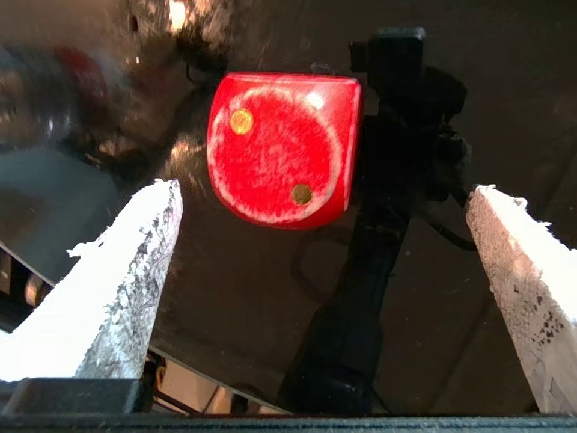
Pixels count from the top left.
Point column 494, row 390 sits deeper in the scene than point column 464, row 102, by 0.039 m.
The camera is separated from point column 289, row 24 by 0.165 m.
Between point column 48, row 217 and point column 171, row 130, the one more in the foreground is point column 171, row 130.
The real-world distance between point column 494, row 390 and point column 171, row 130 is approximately 0.213 m.
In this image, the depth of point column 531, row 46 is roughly 0.148 m.
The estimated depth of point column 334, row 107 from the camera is 0.123 m.
